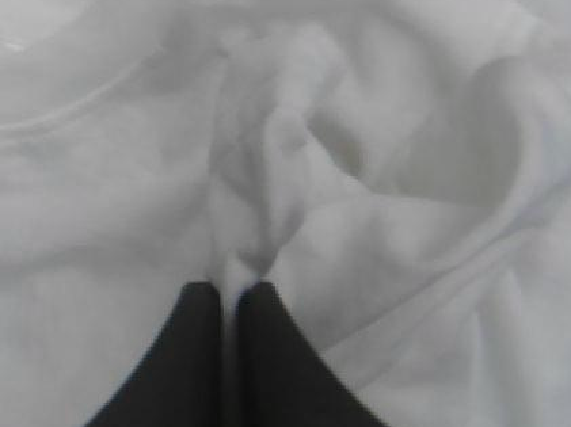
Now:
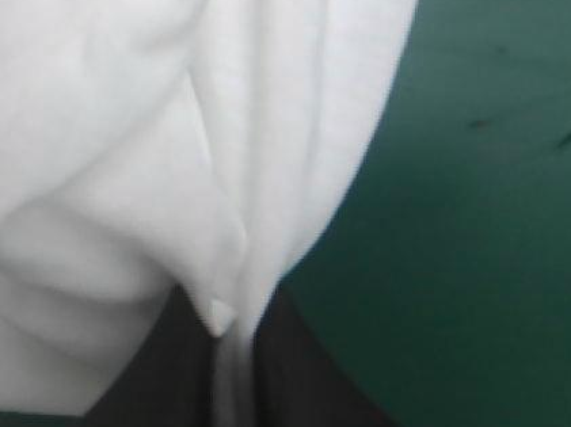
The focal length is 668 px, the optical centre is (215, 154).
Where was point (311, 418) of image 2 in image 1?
on the gripper
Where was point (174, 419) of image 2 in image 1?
on the gripper
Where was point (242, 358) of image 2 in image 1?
on the gripper
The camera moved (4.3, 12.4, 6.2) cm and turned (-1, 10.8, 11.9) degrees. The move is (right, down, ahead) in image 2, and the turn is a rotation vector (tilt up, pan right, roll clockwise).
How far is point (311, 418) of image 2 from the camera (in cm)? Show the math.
In image 1: it moves with the camera, so can't triangulate
Estimated depth ≈ 7.6 cm
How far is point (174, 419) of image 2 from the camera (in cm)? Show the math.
In image 1: it moves with the camera, so can't triangulate
Estimated depth ≈ 7.7 cm
